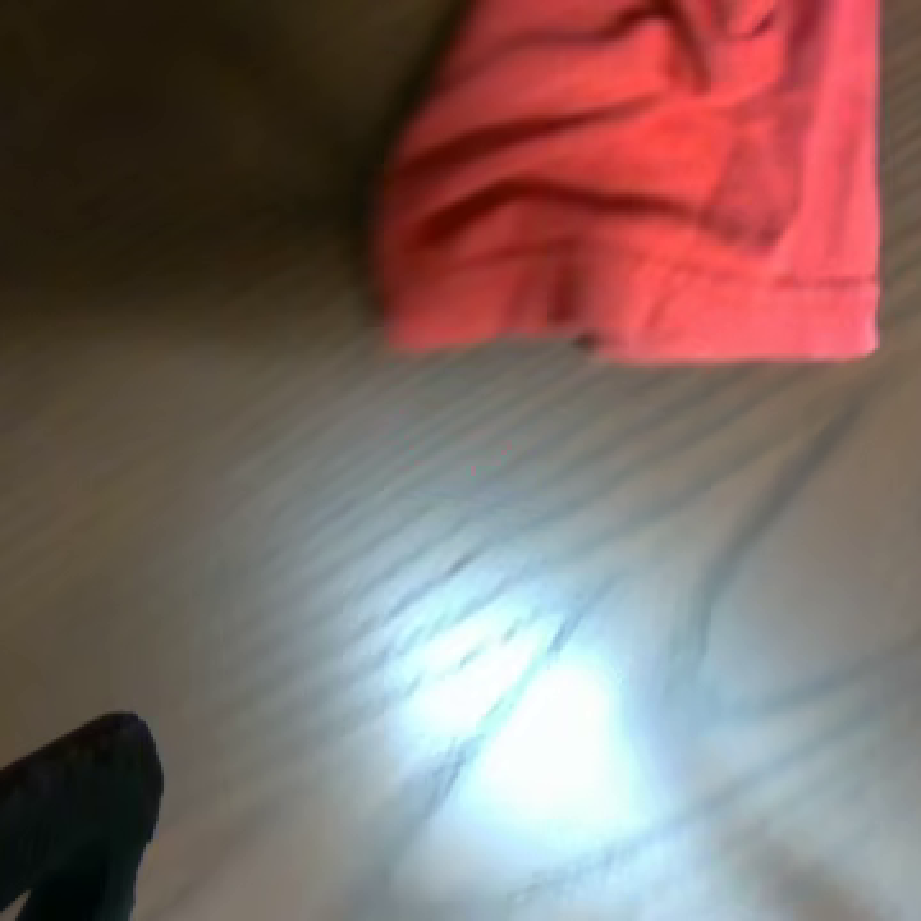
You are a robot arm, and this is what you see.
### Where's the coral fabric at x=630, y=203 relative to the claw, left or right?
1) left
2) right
2

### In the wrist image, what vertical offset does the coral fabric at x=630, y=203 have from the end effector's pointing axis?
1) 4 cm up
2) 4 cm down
1

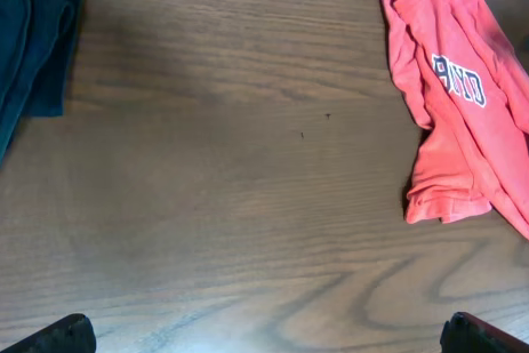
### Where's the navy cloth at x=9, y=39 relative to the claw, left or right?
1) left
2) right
1

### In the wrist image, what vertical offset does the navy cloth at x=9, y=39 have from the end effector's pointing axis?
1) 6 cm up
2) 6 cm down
1

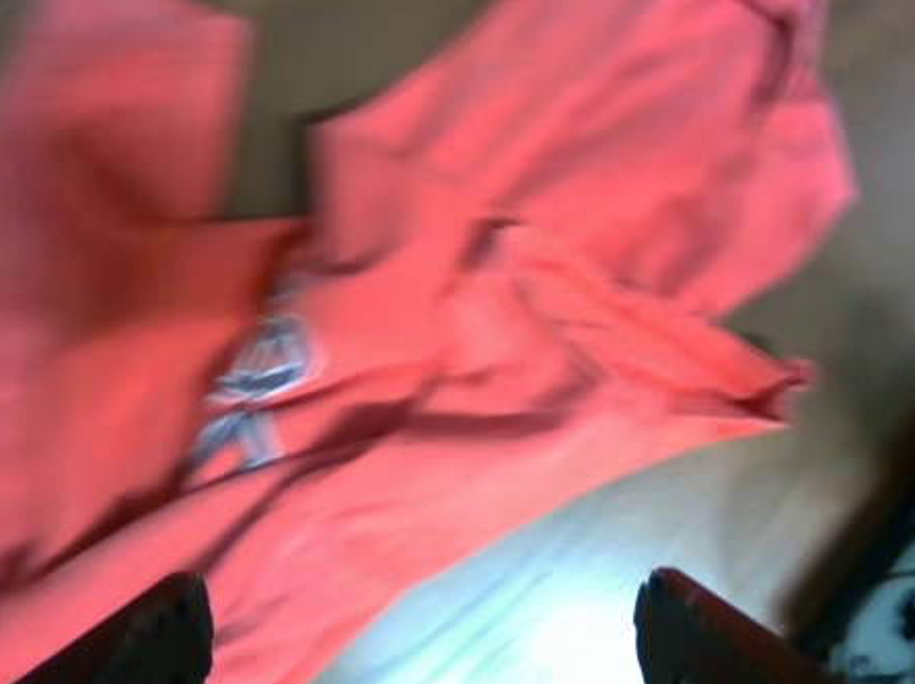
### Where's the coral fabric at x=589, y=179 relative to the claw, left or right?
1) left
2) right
2

